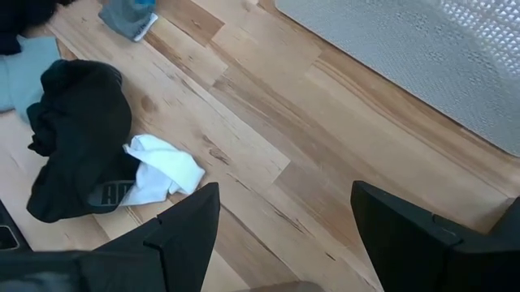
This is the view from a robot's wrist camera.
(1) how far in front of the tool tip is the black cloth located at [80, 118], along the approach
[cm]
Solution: 22.3 centimeters
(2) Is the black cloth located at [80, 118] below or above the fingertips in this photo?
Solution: above
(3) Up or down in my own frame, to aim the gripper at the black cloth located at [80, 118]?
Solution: down
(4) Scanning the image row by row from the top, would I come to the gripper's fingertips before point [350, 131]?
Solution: no
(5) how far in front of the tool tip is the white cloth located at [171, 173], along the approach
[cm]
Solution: 18.0 centimeters
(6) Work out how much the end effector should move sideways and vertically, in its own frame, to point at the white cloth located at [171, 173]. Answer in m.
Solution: left by 0.121 meters, down by 0.082 meters
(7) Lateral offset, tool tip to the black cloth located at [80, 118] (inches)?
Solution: left by 9.6 inches
